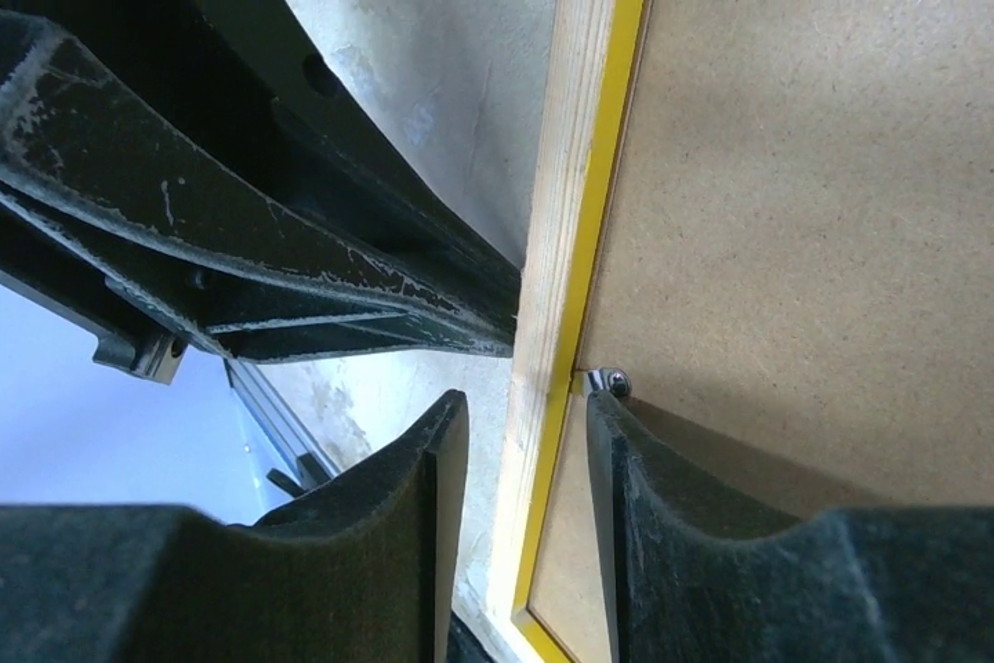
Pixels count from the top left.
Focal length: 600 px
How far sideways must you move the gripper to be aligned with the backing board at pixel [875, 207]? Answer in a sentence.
The lateral move that lines the hand up with the backing board at pixel [875, 207] is 5.5 centimetres to the right.
